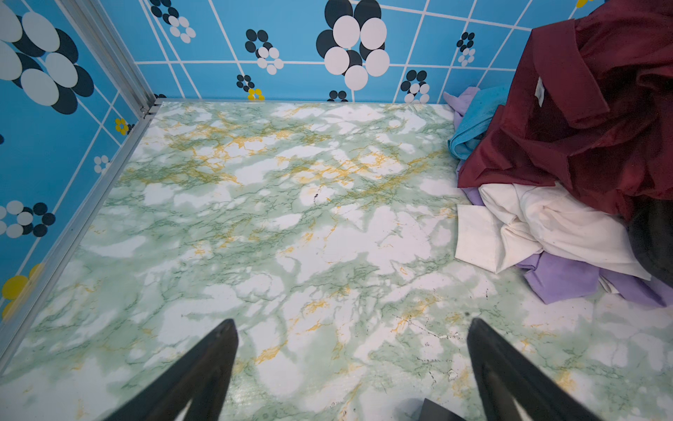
<question>From this vantage point, how far off is the surface at 72,80? (in centimetres)</question>
<answer>The depth is 38.9 cm.</answer>
<question>Can you tell if the surface at 172,395 is closer to the camera than the surface at 410,279?</question>
<answer>Yep</answer>
<question>depth check: the surface at 246,43 vs the surface at 294,244, which is farther</question>
<answer>The surface at 246,43 is further away.</answer>
<question>Taking depth into account, what's the distance between the surface at 182,293 and the surface at 261,280? (in centimetres)</question>
<answer>Straight line: 9.6 cm.</answer>
<question>Guess how far the surface at 182,293 is from the lens. (in centimetres)</question>
<answer>I'd estimate 29.6 cm.</answer>
<question>Estimate how far from the lens the surface at 261,280 is. (in centimetres)</question>
<answer>Roughly 31.3 cm from the viewpoint.</answer>
<question>Distance from the surface at 72,80 to the surface at 246,43? (in centimetres)</question>
<answer>The distance is about 28.8 cm.</answer>
<question>how far apart the surface at 172,395 and the surface at 294,244
(in centimetres)</question>
<answer>Best guess: 28.4 cm.</answer>
